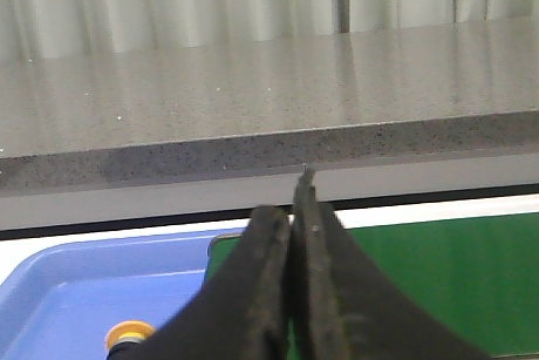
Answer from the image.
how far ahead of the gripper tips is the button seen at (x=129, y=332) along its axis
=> 23.5 centimetres
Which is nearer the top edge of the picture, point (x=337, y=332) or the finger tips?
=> the finger tips
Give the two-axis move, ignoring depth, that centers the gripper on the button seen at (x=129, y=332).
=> left by 11.1 centimetres and down by 21.8 centimetres
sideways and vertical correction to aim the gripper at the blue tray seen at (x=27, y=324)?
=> left by 21.1 centimetres and down by 25.8 centimetres
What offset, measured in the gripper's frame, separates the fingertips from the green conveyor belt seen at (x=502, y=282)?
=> right by 13.5 centimetres, down by 15.5 centimetres and forward by 20.4 centimetres
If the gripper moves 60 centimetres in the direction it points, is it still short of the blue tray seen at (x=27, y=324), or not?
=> no
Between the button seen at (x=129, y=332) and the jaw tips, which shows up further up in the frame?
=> the jaw tips
